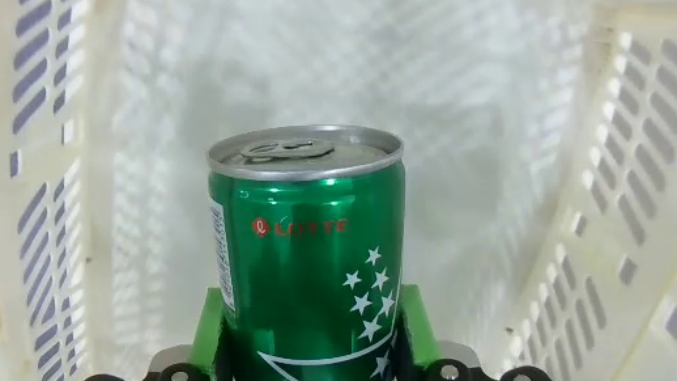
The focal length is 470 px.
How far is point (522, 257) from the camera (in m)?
0.23
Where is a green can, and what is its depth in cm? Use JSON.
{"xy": [307, 199], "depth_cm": 10.4}
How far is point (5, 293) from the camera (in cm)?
15.0
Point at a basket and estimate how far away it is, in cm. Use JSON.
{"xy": [84, 22], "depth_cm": 18.1}
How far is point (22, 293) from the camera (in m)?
0.16
